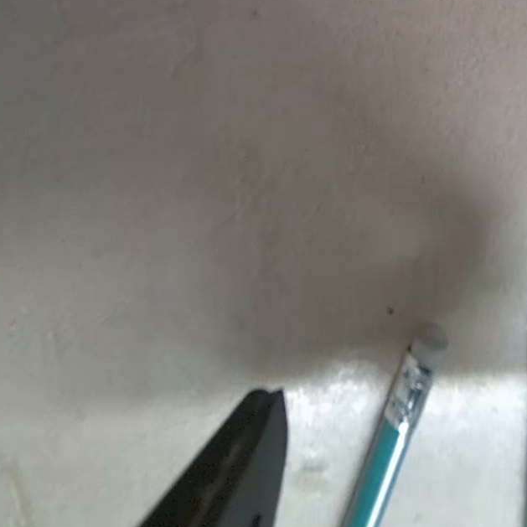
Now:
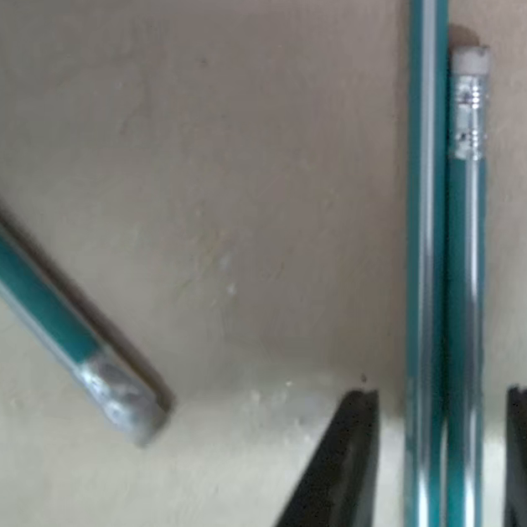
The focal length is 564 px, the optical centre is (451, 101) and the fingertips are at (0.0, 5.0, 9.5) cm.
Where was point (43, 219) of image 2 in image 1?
[88, 159]
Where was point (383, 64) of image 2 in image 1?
[419, 22]
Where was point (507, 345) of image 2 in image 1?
[520, 281]
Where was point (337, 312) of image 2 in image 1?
[369, 248]
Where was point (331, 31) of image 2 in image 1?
out of view
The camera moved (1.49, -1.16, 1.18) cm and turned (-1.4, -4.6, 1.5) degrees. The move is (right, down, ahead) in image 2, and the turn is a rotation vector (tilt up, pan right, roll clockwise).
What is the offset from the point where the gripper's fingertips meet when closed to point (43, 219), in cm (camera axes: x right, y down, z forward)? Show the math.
In image 1: (88, 159)
Lens distortion: small
Without the rotation = (88, 159) rotated by (1.4, 4.6, -1.5) degrees = (151, 151)
Shift in x = 151 - 43 = 108 px
Pixels from centre = 151 - 451 = -300 px
Depth = (focal length × move right - pixels from centre × move ahead) / shift = (564 × 1.49 - (-300) × 1.18) / 108 = (840.36 - (-354)) / 108 = 1194.36 / 108 = 11.1 cm
Right of the camera = (x - centre x) × depth / focal length = (43 - 451) × 11.1 / 564 = -8.0 cm
Down from the camera = (y - centre y) × depth / focal length = (219 - 101) × 11.1 / 564 = 2.3 cm
Offset = (right, down, depth) - fingertips = (-8.0, 2.3, 11.1) - (0.0, 5.0, 9.5) = (-8.0, -2.7, 1.6) cm
Is that point where the fingertips would close? no
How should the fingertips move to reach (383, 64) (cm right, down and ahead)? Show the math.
In image 1: (419, 22)
Lens distortion: small
Without the rotation = (419, 22) rotated by (1.4, 4.6, -1.5) degrees = (462, 8)
Shift in x = 462 - 383 = 79 px
Pixels from centre = 462 - 451 = 11 px
Depth = (focal length × move right - pixels from centre × move ahead) / shift = (564 × 1.49 - 11 × 1.18) / 79 = (840.36 - 12.98) / 79 = 827.38 / 79 = 10.5 cm
Right of the camera = (x - centre x) × depth / focal length = (383 - 451) × 10.5 / 564 = -1.3 cm
Down from the camera = (y - centre y) × depth / focal length = (64 - 101) × 10.5 / 564 = -0.7 cm
Offset = (right, down, depth) - fingertips = (-1.3, -0.7, 10.5) - (0.0, 5.0, 9.5) = (-1.3, -5.7, 1.0) cm
Is that point where the fingertips would close? no
